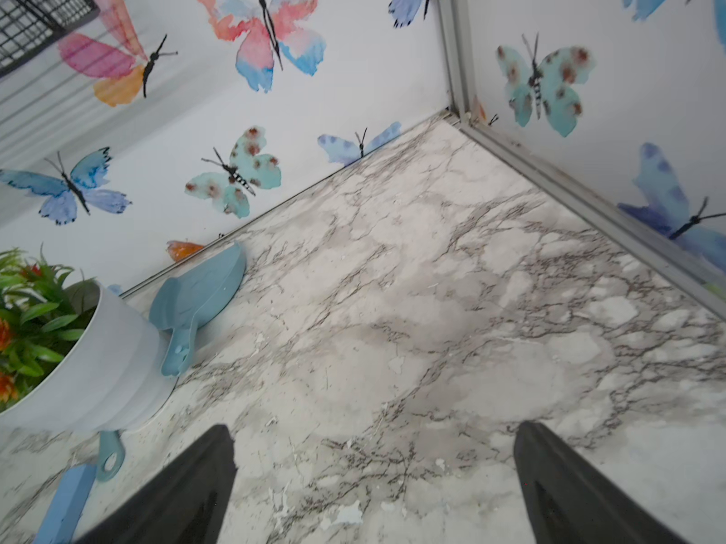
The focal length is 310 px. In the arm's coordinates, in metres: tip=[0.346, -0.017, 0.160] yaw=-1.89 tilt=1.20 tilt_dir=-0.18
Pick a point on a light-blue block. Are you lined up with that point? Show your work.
Light-blue block: at (59, 508)
Where the gripper would land if lowered vertically: (446, 503)
Error right in the picture ≈ -0.366 m
Error up in the picture ≈ 0.002 m
Picture right, in the arm's axes = (cos(yaw), sin(yaw)) = (cos(-1.89), sin(-1.89)) = (-0.314, -0.949)
Picture up, in the arm's axes = (-sin(yaw), cos(yaw)) = (0.949, -0.314)
Move = error right * picture right + error up * picture up = -0.366 * (-0.314, -0.949) + 0.002 * (0.949, -0.314) = (0.117, 0.347) m
New position = tip + move = (0.346, -0.017) + (0.117, 0.347) = (0.463, 0.330) m
Length of the move = sqrt(0.117^2 + 0.347^2) = 0.366 m
Lined up (within 0.02 m)? 0.366 >= 0.02, so no
